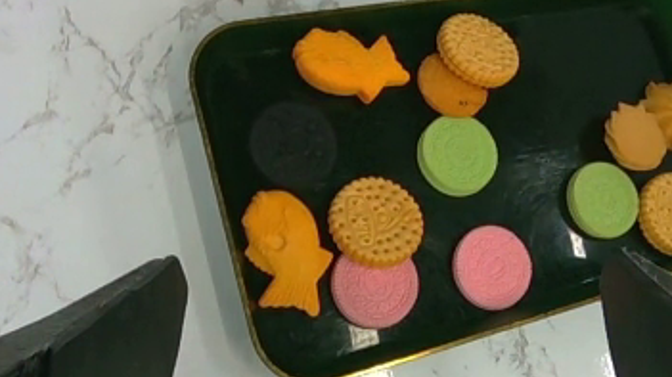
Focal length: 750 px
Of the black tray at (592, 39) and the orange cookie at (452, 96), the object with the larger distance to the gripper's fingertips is the black tray.
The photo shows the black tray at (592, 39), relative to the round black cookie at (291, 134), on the right.
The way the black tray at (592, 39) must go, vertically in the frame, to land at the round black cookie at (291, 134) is down.
